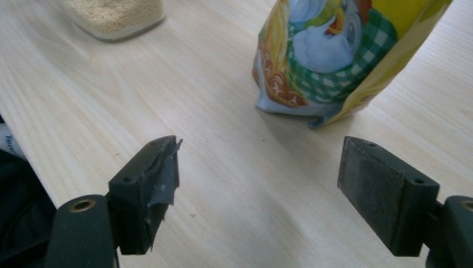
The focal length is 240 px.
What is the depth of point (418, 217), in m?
0.066
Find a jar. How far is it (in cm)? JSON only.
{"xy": [112, 19], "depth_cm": 18.5}
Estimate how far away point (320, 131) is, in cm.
16.3
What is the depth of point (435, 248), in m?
0.063
